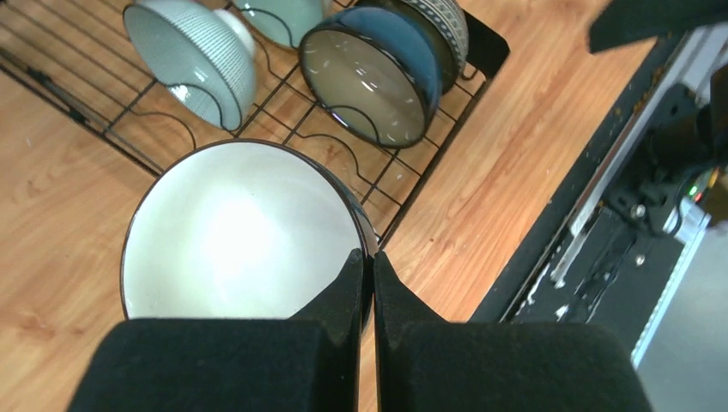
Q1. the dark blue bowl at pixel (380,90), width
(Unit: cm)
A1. 10.4 cm

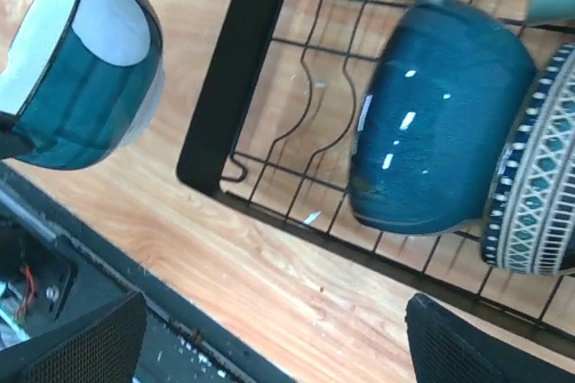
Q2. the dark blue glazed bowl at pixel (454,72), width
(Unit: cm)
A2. 6.1 cm

